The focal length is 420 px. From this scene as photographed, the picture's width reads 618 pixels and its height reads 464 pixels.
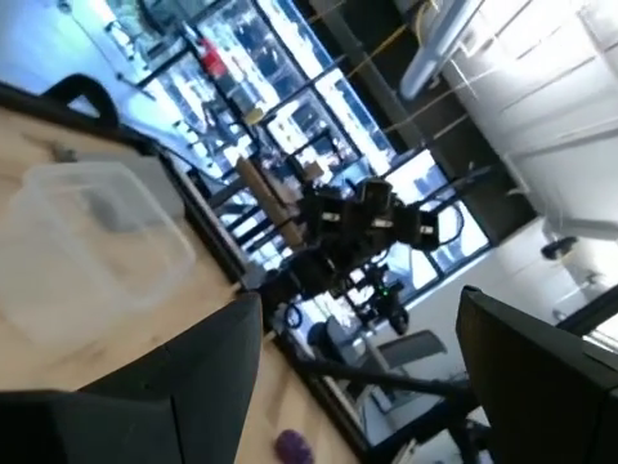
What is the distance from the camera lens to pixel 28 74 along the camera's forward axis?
2.594 meters

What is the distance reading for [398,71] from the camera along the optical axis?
4.415m

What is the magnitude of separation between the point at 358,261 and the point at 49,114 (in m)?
0.471

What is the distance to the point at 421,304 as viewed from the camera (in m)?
4.391

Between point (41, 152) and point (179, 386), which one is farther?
point (41, 152)

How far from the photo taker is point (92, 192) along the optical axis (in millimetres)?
483

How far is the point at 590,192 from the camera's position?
3876 mm

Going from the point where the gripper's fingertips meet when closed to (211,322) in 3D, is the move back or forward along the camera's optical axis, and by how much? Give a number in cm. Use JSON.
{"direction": "back", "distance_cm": 2.3}

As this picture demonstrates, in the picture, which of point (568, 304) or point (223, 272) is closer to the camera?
point (223, 272)

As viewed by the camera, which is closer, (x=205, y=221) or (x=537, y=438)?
(x=537, y=438)

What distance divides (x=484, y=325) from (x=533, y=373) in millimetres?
17

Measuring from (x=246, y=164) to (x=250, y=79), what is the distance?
2.368m

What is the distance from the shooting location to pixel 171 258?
0.431 meters

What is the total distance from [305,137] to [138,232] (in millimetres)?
3843

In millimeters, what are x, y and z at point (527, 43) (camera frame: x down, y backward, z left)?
(-1614, -3511, -1868)

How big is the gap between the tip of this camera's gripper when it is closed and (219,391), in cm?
4.6

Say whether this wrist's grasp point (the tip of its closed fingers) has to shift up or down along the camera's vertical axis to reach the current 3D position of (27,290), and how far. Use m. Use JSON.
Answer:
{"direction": "down", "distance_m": 0.022}

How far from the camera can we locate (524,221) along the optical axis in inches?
178.31

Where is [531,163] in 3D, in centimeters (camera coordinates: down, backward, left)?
(-73.5, -437.6, -236.8)

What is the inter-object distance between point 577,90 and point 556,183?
1.136m

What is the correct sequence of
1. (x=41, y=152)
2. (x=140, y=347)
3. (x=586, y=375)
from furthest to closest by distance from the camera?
(x=41, y=152) > (x=140, y=347) > (x=586, y=375)

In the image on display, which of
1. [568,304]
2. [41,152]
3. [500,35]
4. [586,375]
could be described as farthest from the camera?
[568,304]

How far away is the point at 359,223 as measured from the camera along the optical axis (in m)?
0.594

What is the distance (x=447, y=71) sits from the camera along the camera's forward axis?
4517 millimetres

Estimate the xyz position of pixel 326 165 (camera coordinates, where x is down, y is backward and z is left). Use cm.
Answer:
(-68.2, -430.4, -18.2)

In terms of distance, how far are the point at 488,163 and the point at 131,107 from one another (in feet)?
11.955

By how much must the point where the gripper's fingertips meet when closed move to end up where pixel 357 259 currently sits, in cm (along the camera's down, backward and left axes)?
(2.4, -55.9, -6.5)
